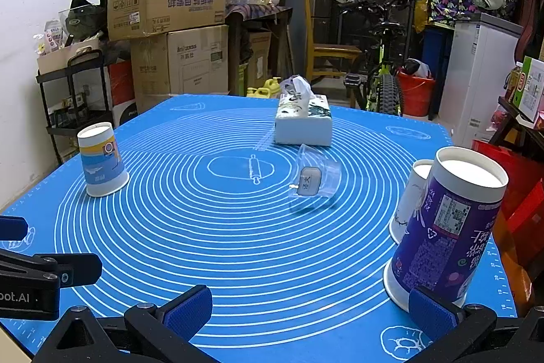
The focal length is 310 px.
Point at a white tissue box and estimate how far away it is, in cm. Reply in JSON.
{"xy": [296, 127], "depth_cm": 46.1}
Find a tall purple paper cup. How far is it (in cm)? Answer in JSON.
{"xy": [438, 254], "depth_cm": 20.5}
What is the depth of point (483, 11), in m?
1.451
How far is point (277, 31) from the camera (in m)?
1.668
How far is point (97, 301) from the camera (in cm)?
21.8
